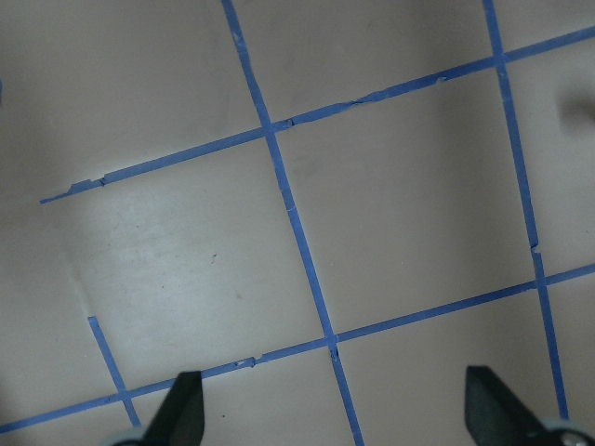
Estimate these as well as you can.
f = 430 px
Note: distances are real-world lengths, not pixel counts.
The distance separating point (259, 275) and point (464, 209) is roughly 22.9 centimeters.
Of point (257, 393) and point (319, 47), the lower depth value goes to point (319, 47).
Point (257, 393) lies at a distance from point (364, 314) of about 15.6 centimeters.
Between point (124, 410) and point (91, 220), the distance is 22.7 centimeters.
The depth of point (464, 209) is 45.6 centimeters.
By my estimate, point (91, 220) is 45.7 centimeters from the camera.
